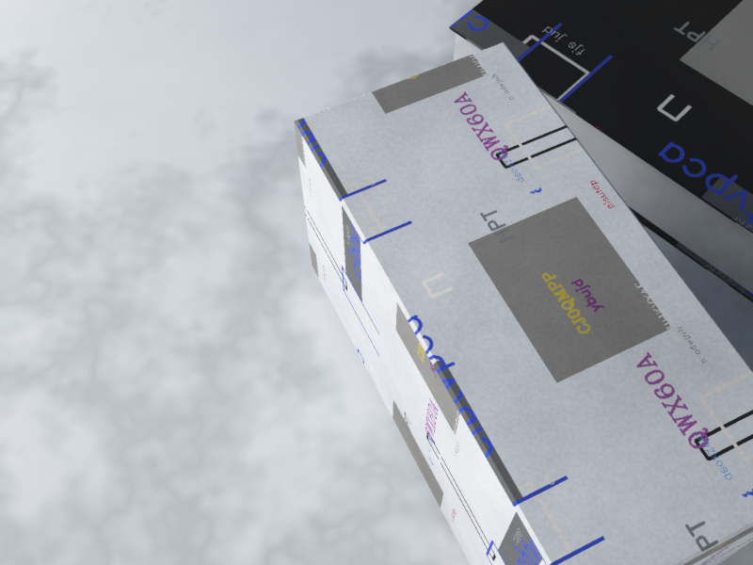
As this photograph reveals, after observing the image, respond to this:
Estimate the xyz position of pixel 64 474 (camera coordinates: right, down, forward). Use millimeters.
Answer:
(-90, 55, 263)

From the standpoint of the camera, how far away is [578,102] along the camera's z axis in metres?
0.295

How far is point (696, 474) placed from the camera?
0.187m

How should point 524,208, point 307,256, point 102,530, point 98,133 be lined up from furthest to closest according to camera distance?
1. point 98,133
2. point 307,256
3. point 102,530
4. point 524,208

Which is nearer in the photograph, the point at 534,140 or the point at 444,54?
the point at 534,140

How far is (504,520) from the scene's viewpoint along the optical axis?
0.196 meters

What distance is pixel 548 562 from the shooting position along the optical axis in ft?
0.586

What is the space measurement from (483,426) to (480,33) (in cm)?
16.5

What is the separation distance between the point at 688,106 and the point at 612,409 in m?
0.139

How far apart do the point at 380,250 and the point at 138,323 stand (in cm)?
10.8

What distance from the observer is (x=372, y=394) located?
27.6 cm

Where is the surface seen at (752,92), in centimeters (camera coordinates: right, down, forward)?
(12.2, -6.2, 29.7)

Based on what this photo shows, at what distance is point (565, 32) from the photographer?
310 millimetres

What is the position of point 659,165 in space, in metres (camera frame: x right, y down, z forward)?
(0.087, -0.036, 0.282)

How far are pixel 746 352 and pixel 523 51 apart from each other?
12.1cm

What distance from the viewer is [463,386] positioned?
197mm

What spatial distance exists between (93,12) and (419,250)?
0.686 feet

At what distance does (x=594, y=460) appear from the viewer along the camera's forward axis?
18.9 centimetres

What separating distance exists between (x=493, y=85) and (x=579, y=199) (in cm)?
4.1

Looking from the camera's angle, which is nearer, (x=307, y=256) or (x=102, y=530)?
(x=102, y=530)

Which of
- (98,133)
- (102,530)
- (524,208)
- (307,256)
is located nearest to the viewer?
(524,208)

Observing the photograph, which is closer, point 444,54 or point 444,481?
point 444,481

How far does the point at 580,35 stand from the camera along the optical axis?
30.9cm
